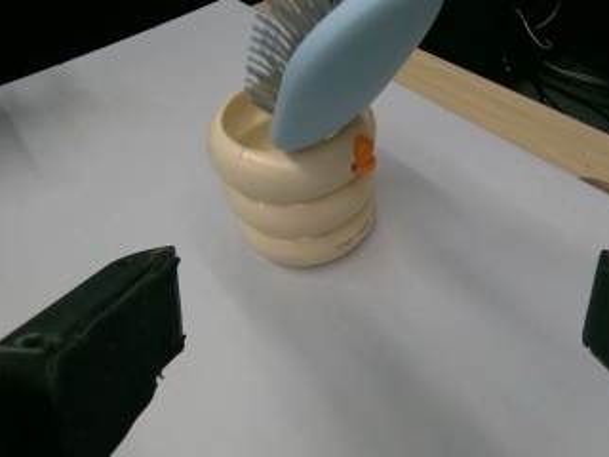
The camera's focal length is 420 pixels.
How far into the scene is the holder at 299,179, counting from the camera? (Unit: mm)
About 227 millimeters
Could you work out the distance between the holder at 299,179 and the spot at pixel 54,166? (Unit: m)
About 0.298 meters
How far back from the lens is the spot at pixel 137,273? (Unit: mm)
About 75 millimeters
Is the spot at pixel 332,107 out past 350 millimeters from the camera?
No
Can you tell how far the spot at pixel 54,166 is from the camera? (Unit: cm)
About 41.0 centimeters
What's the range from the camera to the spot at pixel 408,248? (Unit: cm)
About 29.1 centimeters
